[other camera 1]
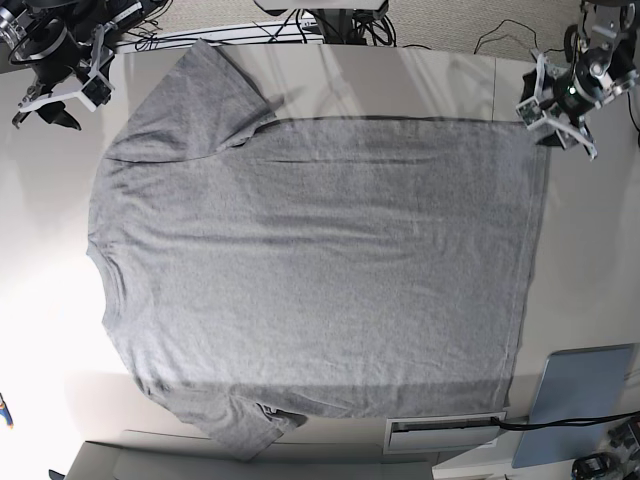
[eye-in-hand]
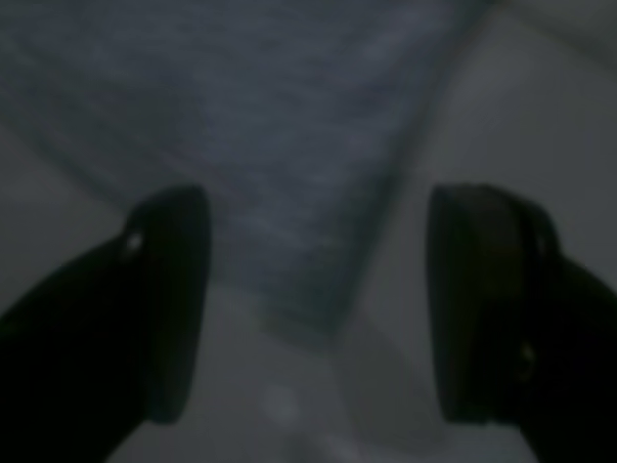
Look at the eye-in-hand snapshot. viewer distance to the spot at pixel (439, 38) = 164 millimeters.
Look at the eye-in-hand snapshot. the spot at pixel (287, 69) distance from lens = 184 millimeters.
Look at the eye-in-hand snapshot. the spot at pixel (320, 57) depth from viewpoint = 178 millimeters.
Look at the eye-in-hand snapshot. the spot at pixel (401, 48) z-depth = 168 millimeters.
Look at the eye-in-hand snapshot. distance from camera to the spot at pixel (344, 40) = 174 millimeters.
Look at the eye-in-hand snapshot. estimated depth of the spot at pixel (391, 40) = 169 millimeters.
